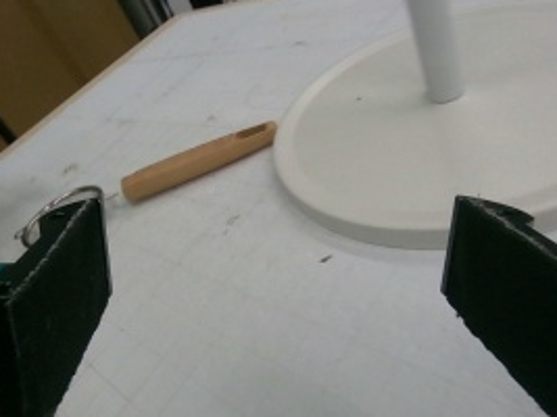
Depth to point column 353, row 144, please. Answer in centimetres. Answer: 26.1 centimetres
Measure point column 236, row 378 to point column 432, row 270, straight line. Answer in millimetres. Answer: 94 millimetres
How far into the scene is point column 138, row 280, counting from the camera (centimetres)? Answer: 26.3 centimetres
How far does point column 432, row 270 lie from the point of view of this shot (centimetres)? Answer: 19.7 centimetres
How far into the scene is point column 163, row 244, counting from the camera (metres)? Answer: 0.280 metres
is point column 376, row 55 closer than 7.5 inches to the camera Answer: no
